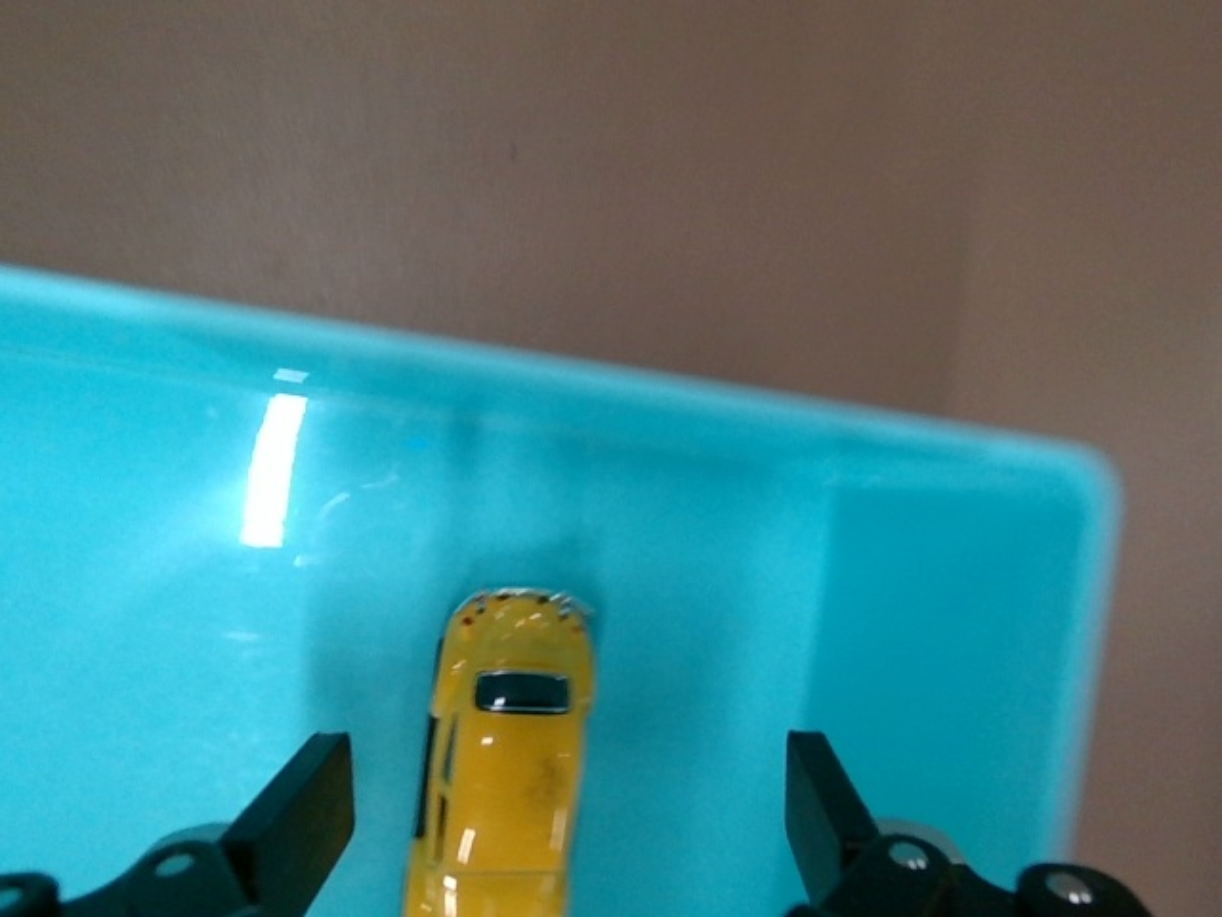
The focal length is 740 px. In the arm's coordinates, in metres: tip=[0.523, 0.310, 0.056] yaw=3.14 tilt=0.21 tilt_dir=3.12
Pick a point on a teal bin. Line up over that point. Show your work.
Teal bin: pixel (917, 575)
Going straight down, the gripper lands at: (558, 708)
Gap right in the image ≈ 0.108 m
Gap up in the image ≈ 0.023 m
Image right, in the arm's axes = (cos(yaw), sin(yaw)) = (cos(3.14), sin(3.14)) = (-1.000, 0.002)
Image up, in the arm's axes = (-sin(yaw), cos(yaw)) = (-0.002, -1.000)
Move = gap right · image right + gap up · image up = 0.108 · (-1.000, 0.002) + 0.023 · (-0.002, -1.000) = (-0.108, -0.023) m
New position = tip + move = (0.523, 0.310) + (-0.108, -0.023) = (0.415, 0.287) m
Length of the move = √((-0.108)² + (-0.023)²) = 0.110 m
Lined up already (within 0.02 m)? 0.110 ≥ 0.02, so no
